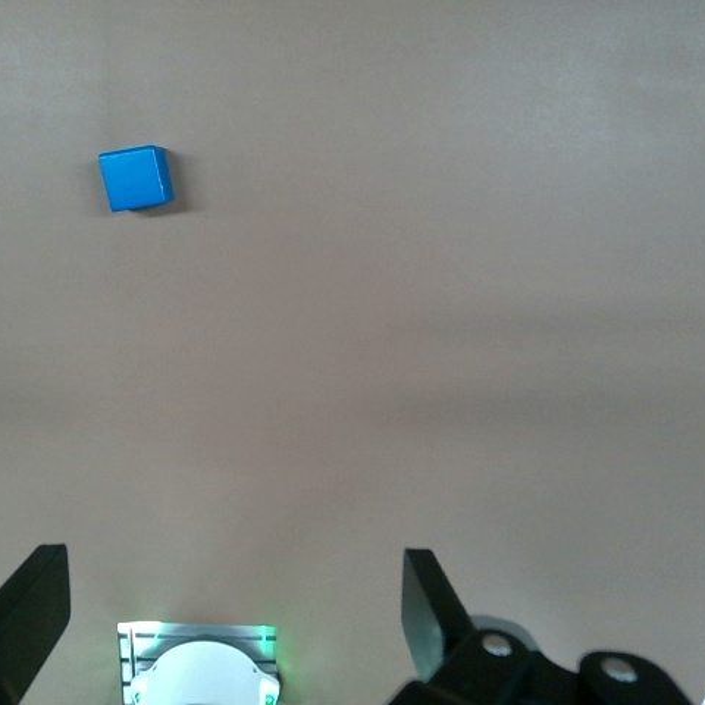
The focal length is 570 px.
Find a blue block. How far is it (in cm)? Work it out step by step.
Position in the image: (137, 176)
Edge pixels: (131, 148), (142, 207)
Span in the image = √((142 − 131)² + (207 − 148)²) = 60 px
Actual span ≈ 5.0 cm
Depth = focal length × actual span ÷ span in the image = 570 × 5.0 ÷ 60 = 47.5 cm
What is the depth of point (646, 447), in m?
0.631
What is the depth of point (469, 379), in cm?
60.4
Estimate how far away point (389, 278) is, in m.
0.570
